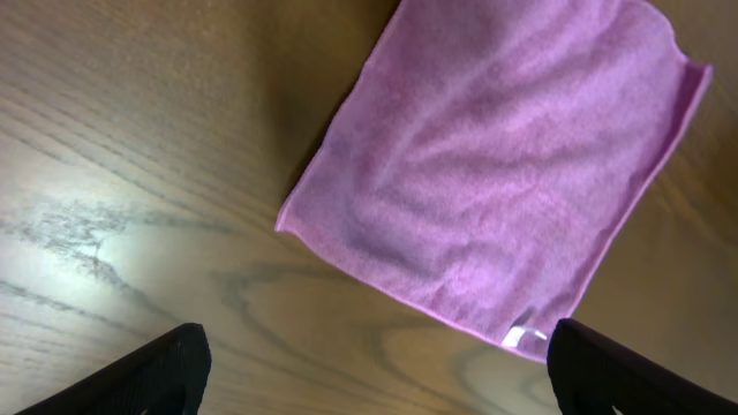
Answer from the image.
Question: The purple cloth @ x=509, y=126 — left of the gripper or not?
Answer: No

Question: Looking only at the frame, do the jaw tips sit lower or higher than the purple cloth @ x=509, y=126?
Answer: Lower

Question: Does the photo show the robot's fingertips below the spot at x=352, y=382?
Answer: No

